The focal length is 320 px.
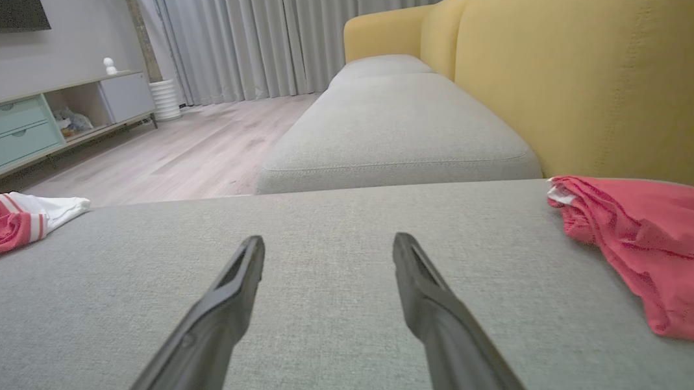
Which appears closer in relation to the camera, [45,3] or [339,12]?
[45,3]

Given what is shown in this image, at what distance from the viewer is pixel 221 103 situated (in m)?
3.716

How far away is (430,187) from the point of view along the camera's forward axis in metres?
0.421

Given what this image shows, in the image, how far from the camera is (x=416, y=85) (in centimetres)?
117.8

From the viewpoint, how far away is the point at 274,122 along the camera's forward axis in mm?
2488

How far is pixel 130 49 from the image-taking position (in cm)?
295.7

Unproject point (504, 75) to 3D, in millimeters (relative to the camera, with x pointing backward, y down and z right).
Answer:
(-864, -303, 400)

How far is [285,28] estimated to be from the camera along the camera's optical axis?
337.9 cm

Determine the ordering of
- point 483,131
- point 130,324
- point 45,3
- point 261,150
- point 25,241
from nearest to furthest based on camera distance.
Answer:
point 130,324 → point 25,241 → point 483,131 → point 261,150 → point 45,3

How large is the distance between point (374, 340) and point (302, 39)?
3665mm

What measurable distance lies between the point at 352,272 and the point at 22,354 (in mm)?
253

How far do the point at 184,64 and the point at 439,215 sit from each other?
13.311ft

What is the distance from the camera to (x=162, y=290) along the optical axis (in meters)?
0.251

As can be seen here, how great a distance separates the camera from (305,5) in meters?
3.281

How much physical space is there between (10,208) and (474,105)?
956mm

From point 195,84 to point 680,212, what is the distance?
416.0 cm

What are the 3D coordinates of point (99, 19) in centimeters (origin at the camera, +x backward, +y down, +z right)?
(-261.5, -149.8, -209.6)

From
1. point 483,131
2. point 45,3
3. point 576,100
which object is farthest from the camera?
point 45,3

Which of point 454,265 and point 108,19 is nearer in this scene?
point 454,265

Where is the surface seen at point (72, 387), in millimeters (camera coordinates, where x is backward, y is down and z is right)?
(-178, 122, -174)

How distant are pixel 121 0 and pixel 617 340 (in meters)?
3.977

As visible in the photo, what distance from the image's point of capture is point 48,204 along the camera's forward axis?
1.408ft

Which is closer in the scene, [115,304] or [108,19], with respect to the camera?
[115,304]
